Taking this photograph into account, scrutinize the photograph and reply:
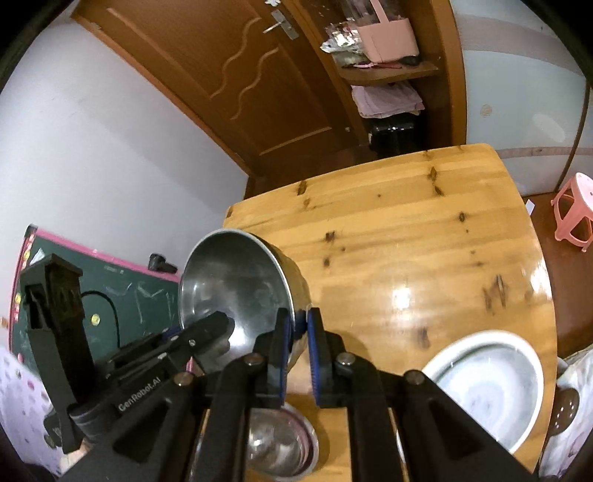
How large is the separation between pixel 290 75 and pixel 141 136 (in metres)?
0.834

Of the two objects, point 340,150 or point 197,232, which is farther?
point 340,150

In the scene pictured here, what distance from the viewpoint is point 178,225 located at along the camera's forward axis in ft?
3.397

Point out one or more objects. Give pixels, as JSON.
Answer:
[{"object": "white ceramic bowl", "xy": [486, 389]}, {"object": "pink stool", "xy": [573, 217]}]

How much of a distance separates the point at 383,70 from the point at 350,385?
0.766 metres

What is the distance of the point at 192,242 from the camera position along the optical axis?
111.6cm

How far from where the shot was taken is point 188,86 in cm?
93.2

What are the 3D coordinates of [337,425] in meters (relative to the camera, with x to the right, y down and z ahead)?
(0.060, 0.257, 0.267)

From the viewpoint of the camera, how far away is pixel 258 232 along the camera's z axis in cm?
49.6

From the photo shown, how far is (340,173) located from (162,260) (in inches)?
23.41

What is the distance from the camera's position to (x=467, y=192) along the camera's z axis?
0.301m

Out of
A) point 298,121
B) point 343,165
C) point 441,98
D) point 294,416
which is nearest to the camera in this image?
point 294,416

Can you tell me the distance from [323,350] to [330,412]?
284mm

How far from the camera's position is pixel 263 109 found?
1146mm

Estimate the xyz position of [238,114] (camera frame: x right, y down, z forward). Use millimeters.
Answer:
(-363, -860, 1163)

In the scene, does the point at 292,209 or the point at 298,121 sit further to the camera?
the point at 298,121

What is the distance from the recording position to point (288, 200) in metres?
0.491

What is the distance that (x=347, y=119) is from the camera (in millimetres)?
1195
